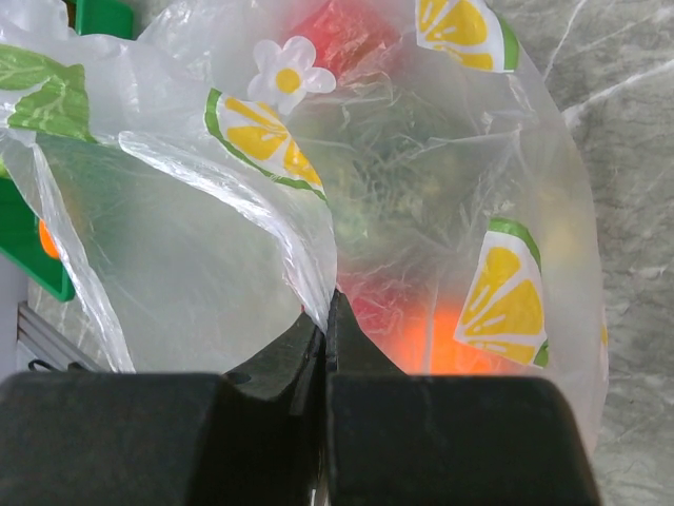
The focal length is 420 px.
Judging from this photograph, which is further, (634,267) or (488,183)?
(488,183)

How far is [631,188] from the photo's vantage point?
0.242m

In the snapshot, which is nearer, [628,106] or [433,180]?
[628,106]

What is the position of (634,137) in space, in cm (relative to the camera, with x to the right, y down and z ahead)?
(16.9, -6.6, 23.9)

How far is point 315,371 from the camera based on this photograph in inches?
3.20

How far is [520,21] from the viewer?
26.3 centimetres

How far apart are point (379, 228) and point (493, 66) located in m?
0.131

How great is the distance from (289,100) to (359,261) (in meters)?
0.125

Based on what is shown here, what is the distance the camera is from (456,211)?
29.5 centimetres

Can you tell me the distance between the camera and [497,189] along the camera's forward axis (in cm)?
28.0

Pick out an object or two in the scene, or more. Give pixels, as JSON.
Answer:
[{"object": "plastic bag", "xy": [211, 264]}]

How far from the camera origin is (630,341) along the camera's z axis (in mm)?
250

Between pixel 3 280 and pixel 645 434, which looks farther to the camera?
pixel 3 280

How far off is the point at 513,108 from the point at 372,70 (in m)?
0.106

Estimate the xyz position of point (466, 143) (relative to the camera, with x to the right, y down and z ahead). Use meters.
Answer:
(0.085, -0.075, 0.289)

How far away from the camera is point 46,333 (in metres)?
0.678

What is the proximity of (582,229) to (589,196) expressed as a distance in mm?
20

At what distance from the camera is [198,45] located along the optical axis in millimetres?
277
